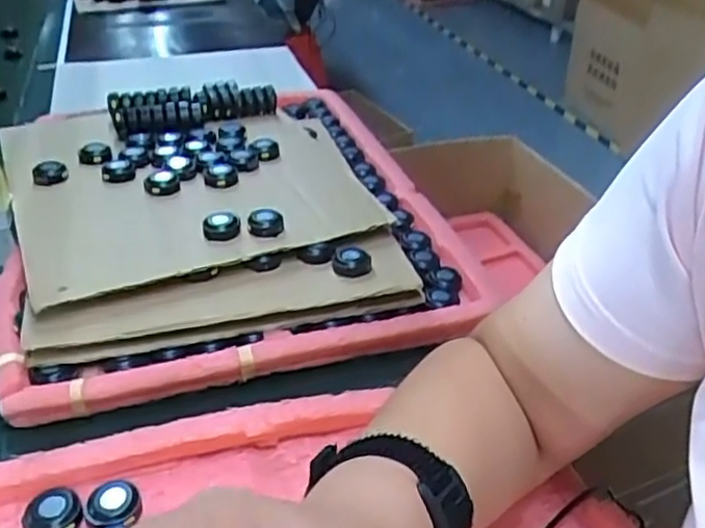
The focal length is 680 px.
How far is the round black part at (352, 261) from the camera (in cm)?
54.8
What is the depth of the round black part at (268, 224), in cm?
56.3
